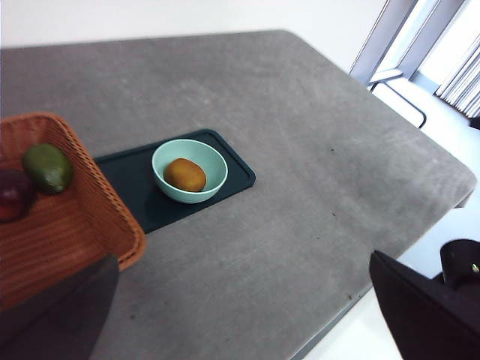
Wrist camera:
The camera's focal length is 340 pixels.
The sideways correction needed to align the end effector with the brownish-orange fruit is 10cm left.
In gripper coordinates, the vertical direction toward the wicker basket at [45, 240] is down.
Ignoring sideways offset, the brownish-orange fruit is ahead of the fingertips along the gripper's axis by 40cm.
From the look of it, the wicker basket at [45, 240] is 44cm from the camera.
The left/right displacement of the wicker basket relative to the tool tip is 26cm left.
